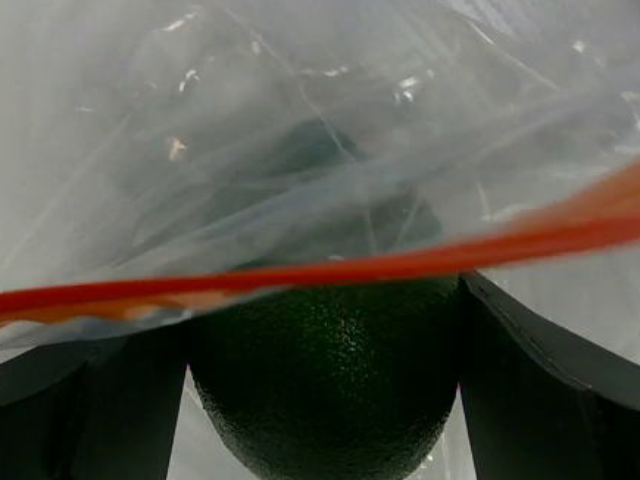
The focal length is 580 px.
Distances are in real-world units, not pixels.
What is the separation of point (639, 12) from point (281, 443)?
6.06 inches

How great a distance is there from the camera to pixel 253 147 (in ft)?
0.543

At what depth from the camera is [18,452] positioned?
2.55 inches

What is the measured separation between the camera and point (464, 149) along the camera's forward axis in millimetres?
168

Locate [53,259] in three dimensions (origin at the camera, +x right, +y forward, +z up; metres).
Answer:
(-0.080, 0.172, -0.006)

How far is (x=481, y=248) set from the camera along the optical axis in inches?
6.95

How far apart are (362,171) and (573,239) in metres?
0.069

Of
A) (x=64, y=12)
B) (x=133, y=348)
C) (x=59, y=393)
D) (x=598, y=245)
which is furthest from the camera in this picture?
(x=598, y=245)

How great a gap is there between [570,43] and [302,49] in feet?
0.255

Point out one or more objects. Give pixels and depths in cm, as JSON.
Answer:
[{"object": "green ball", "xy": [331, 402], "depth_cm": 10.8}]

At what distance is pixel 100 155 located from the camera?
16.5cm

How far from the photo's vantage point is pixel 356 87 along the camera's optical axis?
162 millimetres

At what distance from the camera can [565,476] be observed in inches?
3.05

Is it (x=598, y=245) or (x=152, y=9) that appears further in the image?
(x=598, y=245)

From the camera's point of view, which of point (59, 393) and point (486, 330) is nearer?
point (59, 393)

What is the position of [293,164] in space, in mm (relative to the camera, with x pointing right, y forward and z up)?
(-8, 168, 22)

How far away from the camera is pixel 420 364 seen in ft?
0.370

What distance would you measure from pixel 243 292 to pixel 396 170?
0.074 m
